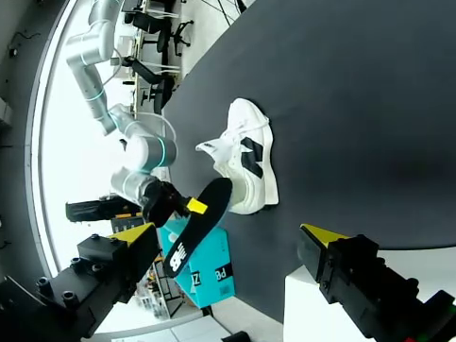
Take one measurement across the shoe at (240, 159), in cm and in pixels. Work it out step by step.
Physical size ~ 14.6 cm
Opposite edges: (218, 172), (272, 143)
Apparent size = sqrt((272 - 218)**2 + (172 - 143)**2) = 61 px
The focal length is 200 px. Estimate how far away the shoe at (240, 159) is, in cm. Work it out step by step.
Depth = focal length * physical size / apparent size = 200 * 14.6 / 61 = 47.9 cm
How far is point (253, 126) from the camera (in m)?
0.47
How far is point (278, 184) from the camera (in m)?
0.46
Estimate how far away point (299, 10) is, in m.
0.36
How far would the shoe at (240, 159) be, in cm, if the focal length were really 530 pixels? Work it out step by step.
Depth = focal length * physical size / apparent size = 530 * 14.6 / 61 = 126.9 cm
